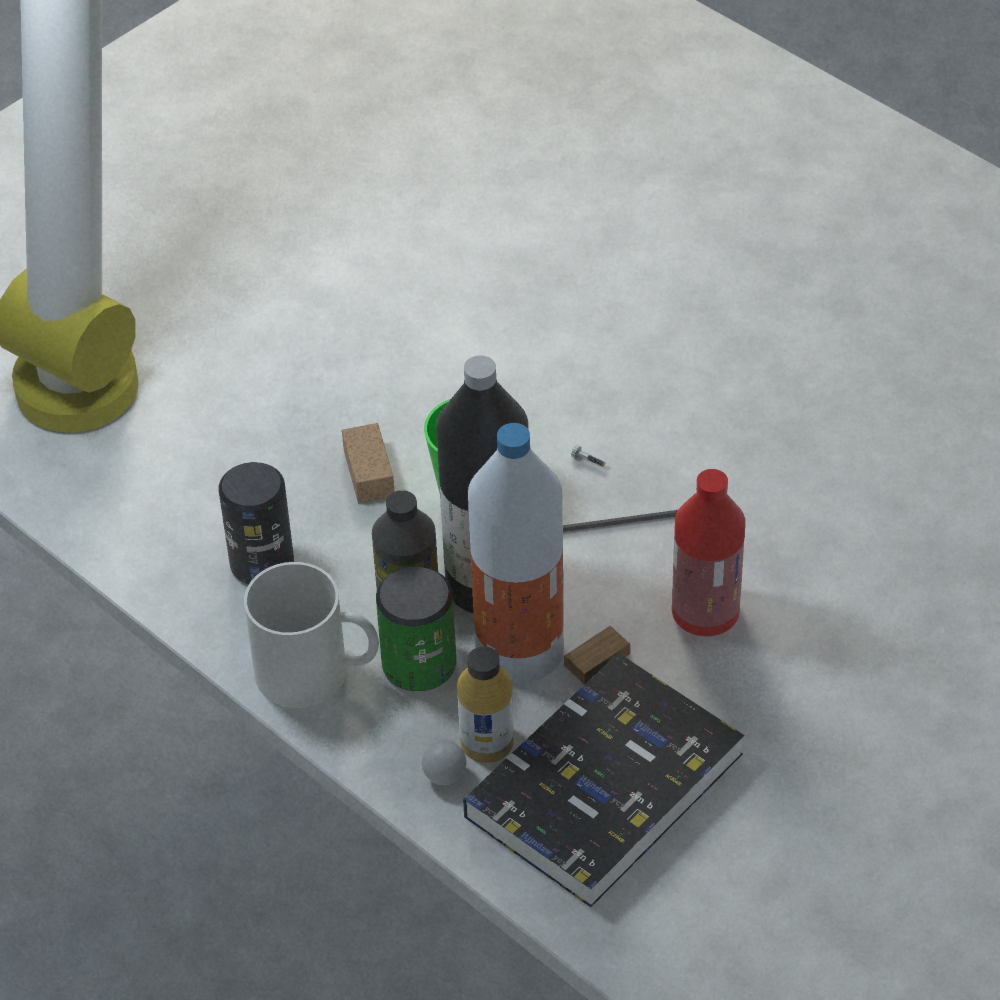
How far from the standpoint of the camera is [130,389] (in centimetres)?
291.4

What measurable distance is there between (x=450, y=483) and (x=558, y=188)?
2.167ft

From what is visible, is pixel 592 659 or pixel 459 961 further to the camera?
pixel 459 961

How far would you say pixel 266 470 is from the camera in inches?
106.17

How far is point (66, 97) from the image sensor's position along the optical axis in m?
2.656

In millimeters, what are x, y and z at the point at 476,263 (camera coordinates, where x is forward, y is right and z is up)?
(3066, -27, 268)

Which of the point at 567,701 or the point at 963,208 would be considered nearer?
the point at 567,701

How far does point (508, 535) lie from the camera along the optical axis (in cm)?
250.0

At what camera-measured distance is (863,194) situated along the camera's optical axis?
3.128 m

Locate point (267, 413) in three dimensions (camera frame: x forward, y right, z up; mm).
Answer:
(2918, -250, 93)

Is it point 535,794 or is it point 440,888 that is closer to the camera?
point 535,794

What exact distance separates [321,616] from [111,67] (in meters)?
0.954

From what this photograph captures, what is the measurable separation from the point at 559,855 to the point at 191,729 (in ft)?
4.561

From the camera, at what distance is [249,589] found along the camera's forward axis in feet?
8.548

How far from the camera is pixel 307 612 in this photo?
267.9cm

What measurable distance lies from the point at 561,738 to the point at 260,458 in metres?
0.507

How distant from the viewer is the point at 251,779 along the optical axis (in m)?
3.735
